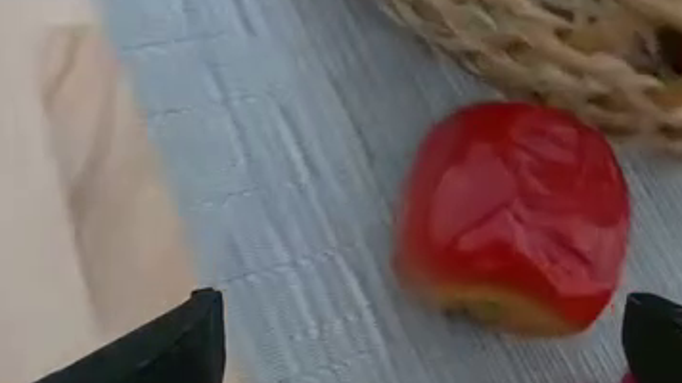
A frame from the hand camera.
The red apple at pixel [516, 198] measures 0.056 m across.
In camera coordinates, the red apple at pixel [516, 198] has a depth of 0.145 m.
